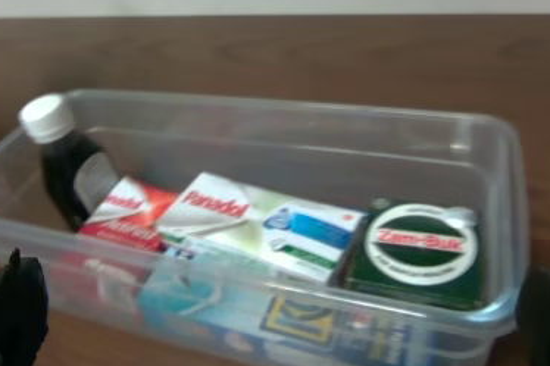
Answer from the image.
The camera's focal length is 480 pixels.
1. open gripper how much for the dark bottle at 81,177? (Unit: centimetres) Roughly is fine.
Just about 4 cm.
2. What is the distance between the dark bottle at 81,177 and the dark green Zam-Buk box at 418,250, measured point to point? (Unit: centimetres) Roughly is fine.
Somewhere around 23 cm.
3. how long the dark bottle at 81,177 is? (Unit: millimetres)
About 88 mm, I think.
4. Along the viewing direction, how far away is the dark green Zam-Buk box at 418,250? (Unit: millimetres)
Estimated at 252 mm.
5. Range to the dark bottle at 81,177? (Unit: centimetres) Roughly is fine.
It's 34 cm away.
